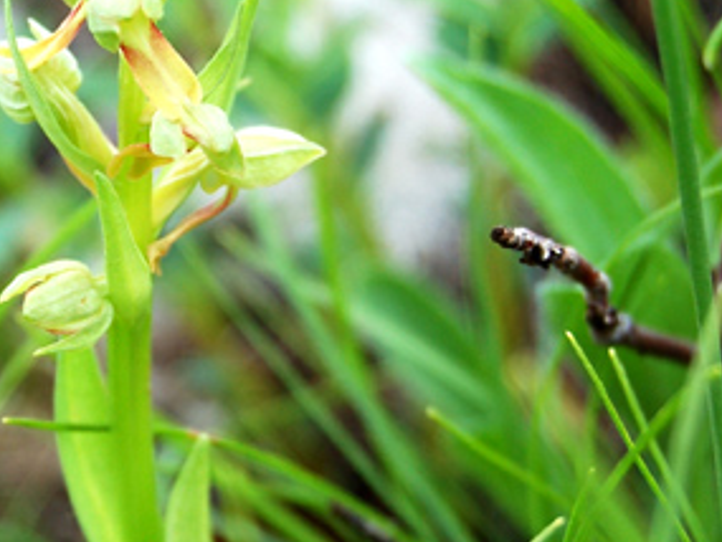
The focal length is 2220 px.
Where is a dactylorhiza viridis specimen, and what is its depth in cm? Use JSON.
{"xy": [115, 315], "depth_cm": 18.9}
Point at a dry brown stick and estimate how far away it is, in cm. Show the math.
Location: (594, 295)
Edge pixels: (495, 226), (690, 363)
Size in the image = √((690 - 495)² + (363 - 226)²) = 238 px
Actual size ≈ 2.3 cm
Depth = focal length × actual size / size in the image = 2220 × 2.3 / 238 = 21.5 cm
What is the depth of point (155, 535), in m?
0.20
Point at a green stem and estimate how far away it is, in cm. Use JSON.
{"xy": [138, 414], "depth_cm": 19.4}
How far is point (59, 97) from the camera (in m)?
0.19
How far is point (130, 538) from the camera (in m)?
0.20
